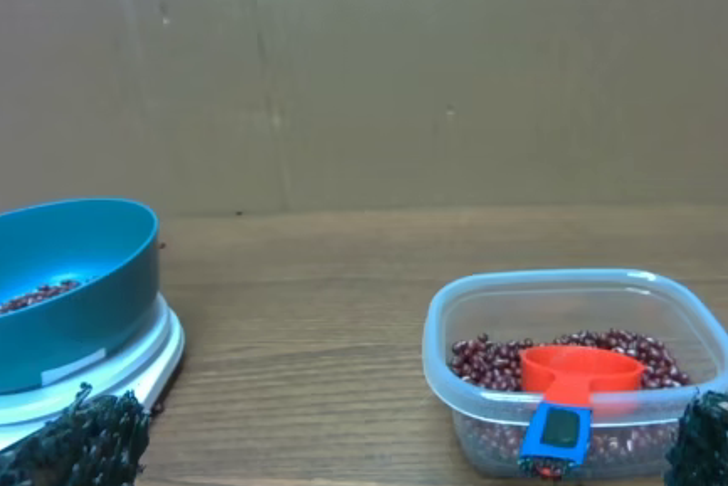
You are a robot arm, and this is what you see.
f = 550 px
L/R of the bowl at pixel (84, 239) w.r.t. gripper	left
the scoop at pixel (559, 419) offset from fingertips along pointing direction	0.092 meters
the scoop at pixel (559, 419) left/right of gripper	right
